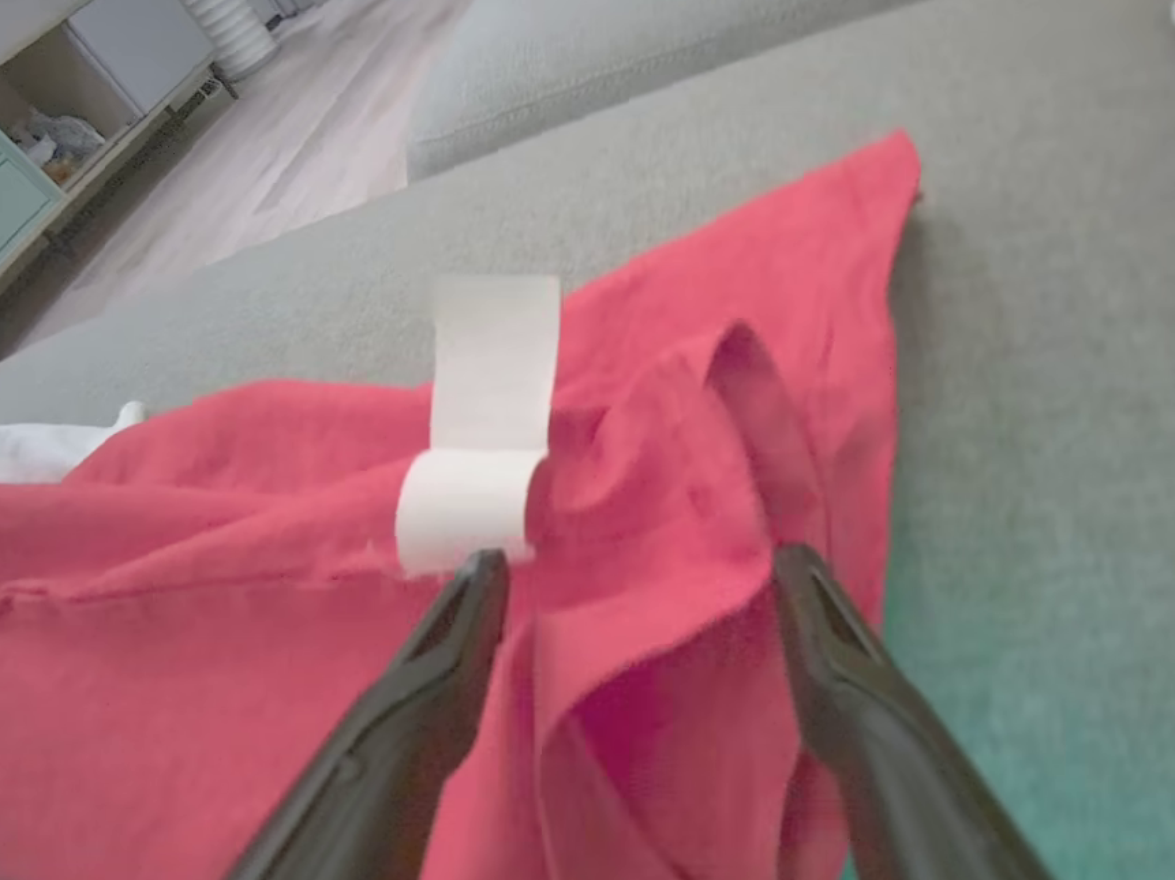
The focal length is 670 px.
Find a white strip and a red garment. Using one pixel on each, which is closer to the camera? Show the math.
White strip: at (498, 311), depth ≈ 12.8 cm
Red garment: at (67, 662), depth ≈ 16.2 cm
Comparison: 12.8 < 16.2
Closer: white strip
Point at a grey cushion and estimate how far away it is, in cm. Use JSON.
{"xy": [577, 38], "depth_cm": 46.9}
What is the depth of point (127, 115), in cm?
208.6
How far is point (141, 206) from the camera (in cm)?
206.7
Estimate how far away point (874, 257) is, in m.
0.152
